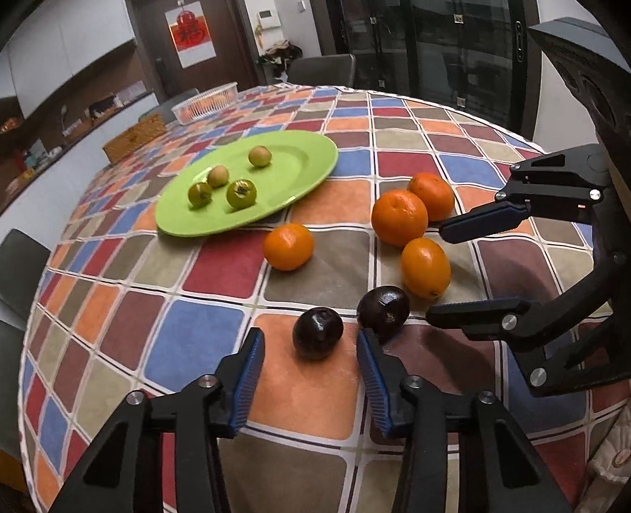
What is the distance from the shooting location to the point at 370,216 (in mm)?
202

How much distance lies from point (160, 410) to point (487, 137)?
47.5cm

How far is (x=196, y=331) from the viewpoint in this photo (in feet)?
0.505

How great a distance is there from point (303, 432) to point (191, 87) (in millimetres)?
2563

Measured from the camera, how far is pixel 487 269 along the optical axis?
0.148 m

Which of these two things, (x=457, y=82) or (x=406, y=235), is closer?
(x=406, y=235)

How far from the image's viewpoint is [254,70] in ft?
6.054

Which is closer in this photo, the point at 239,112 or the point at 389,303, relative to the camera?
the point at 389,303

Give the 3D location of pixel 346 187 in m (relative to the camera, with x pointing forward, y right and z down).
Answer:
(0.237, 0.030, -0.067)

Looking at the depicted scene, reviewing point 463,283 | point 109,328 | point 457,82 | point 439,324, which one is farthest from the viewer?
point 457,82

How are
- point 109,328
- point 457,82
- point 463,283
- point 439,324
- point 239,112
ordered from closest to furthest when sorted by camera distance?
1. point 439,324
2. point 463,283
3. point 109,328
4. point 239,112
5. point 457,82

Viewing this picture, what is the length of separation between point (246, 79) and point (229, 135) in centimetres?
218.4

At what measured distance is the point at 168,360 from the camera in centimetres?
14.0

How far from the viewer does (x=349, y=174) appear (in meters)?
0.254

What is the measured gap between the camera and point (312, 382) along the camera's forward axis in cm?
12.2

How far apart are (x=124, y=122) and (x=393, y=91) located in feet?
6.308

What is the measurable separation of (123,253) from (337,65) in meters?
0.759

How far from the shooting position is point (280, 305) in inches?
6.22

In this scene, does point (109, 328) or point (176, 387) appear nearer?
point (176, 387)

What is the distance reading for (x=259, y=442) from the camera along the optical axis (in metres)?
0.101

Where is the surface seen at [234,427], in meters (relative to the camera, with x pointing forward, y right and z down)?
(0.060, -0.024, 0.051)

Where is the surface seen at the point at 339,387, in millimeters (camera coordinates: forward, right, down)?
(117, 13, 67)

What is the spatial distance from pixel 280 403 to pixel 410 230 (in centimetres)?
12.8
